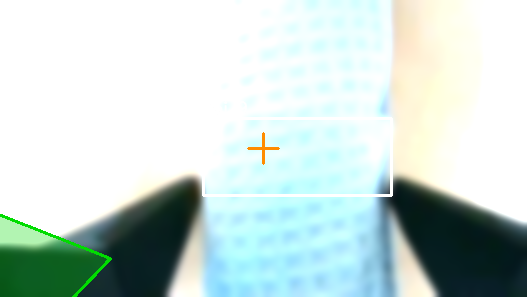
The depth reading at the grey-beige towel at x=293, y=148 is 9.0cm.
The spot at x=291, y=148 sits 9.0cm from the camera.
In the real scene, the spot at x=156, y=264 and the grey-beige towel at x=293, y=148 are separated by 5.4cm, point to point.
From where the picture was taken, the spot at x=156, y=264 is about 7.4cm away.
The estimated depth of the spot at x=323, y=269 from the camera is 8.9cm.
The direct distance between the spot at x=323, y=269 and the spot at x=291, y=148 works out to 4.3cm.
